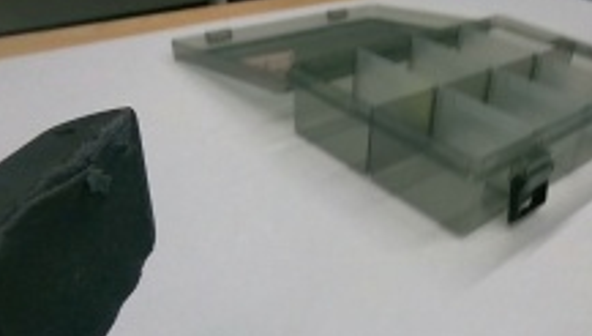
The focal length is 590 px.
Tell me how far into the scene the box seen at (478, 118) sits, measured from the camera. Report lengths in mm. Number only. 287
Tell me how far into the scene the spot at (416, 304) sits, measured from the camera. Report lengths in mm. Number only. 225
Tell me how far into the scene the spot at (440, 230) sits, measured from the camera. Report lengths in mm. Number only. 266
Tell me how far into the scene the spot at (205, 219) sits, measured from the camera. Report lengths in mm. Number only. 273
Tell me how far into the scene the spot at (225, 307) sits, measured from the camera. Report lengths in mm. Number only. 226
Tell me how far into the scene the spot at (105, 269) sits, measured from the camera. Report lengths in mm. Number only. 80
